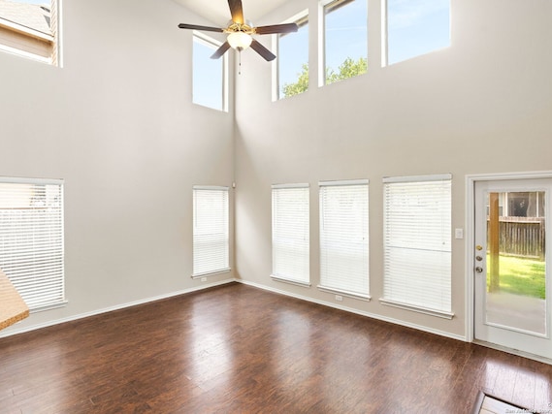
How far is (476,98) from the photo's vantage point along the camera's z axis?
3.63 m

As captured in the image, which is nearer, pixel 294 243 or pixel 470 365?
pixel 470 365

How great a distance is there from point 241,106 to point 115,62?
2400 mm

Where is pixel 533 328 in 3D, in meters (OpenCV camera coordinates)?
(2.84, 1.34, 3.34)

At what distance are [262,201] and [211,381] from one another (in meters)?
3.64

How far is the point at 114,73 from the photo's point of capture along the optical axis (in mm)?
4837

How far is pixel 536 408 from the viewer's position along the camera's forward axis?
253cm

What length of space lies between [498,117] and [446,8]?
166cm

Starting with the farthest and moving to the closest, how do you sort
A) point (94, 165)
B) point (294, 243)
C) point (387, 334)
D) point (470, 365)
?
point (294, 243) → point (94, 165) → point (387, 334) → point (470, 365)

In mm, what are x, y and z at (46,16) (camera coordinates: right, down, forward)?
(-3270, -2705, 4337)

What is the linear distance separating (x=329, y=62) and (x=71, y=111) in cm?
407

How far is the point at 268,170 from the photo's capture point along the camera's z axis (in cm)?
594

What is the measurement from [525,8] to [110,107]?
18.3ft

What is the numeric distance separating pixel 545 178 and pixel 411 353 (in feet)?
7.86

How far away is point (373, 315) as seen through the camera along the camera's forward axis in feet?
14.8

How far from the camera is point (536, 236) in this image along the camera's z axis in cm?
332

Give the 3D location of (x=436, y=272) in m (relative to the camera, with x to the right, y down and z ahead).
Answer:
(2.10, 0.87, 3.98)

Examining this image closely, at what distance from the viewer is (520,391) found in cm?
275

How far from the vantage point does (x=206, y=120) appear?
19.9 ft

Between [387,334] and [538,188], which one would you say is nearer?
[538,188]

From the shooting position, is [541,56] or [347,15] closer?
[541,56]

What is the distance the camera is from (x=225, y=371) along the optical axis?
3088 millimetres

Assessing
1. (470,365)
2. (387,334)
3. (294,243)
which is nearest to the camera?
(470,365)
